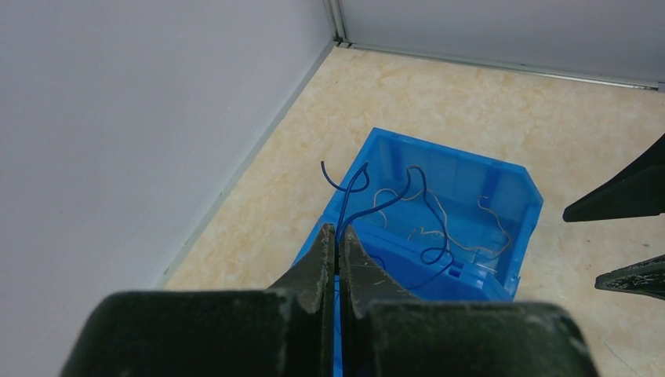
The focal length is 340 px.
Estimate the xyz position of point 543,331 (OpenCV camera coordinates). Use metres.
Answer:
(0.019, 0.013, 0.032)

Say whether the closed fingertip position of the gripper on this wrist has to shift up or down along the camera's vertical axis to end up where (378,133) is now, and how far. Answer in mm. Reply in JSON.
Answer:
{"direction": "up", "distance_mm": 98}

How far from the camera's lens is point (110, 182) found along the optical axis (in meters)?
0.468

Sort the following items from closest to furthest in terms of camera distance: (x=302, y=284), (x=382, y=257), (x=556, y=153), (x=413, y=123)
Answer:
(x=302, y=284)
(x=382, y=257)
(x=556, y=153)
(x=413, y=123)

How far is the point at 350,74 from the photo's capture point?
28.80 inches

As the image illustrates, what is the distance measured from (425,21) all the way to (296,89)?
0.312 metres

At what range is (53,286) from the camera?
0.442 meters

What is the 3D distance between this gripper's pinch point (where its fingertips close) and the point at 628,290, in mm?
214

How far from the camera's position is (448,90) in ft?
2.119

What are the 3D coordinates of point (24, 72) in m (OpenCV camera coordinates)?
(-0.333, -0.123, 0.357)

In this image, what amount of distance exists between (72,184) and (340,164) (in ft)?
1.279

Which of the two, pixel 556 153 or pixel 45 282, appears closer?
pixel 45 282

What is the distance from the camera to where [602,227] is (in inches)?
17.98

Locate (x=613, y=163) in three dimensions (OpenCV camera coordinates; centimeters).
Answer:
(41.2, -3.7, 50.0)

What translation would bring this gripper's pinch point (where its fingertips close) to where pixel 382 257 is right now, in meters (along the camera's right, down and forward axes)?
(0.054, 0.064, 0.263)

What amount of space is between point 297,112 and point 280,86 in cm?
7.2

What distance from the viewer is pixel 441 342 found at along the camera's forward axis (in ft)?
0.102

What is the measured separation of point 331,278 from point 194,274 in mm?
535

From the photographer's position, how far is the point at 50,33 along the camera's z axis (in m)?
0.366

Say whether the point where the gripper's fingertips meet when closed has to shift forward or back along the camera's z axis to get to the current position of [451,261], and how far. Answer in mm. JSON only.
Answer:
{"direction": "forward", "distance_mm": 216}

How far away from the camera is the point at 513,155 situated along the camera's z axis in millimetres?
542

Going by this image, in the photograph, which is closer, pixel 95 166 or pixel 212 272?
pixel 95 166

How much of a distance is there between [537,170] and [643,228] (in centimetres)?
14.8

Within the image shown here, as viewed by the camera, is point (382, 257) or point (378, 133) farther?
point (378, 133)

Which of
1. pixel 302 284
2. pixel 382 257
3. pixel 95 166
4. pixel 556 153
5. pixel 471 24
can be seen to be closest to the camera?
pixel 302 284

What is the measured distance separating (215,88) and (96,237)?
292mm

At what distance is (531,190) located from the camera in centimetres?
41.4
